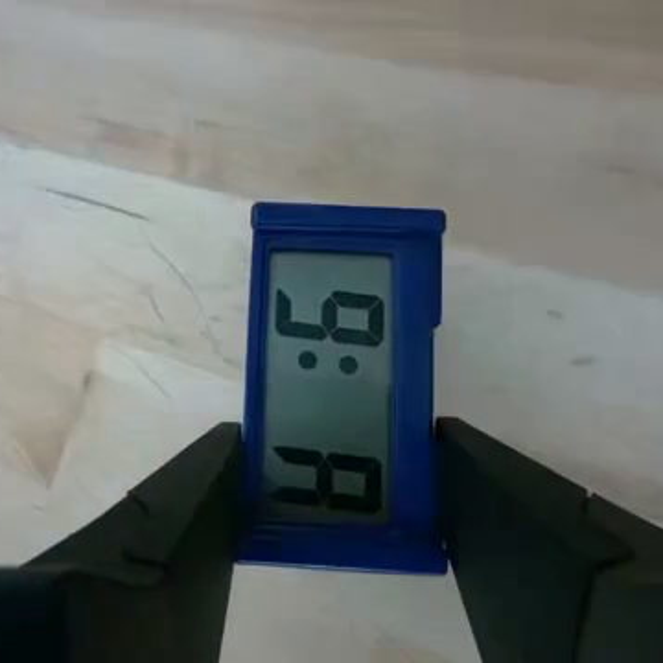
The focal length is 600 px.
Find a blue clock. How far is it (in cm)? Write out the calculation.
Position in the image: (345, 279)
Edges: (343, 565), (348, 206)
Size in pixels = sqrt((348 - 343)^2 + (565 - 206)^2) = 359 px
Actual size: about 5.7 cm
Depth = focal length * actual size / size in pixels = 600 * 5.7 / 359 = 9.5 cm
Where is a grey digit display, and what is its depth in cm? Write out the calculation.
Position in the image: (328, 337)
Edges: (325, 522), (331, 253)
Size in pixels = sqrt((331 - 325)^2 + (522 - 253)^2) = 269 px
Actual size: about 4.3 cm
Depth = focal length * actual size / size in pixels = 600 * 4.3 / 269 = 9.6 cm
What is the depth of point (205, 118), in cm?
16.2
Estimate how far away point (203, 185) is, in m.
0.16
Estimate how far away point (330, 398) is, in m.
0.10
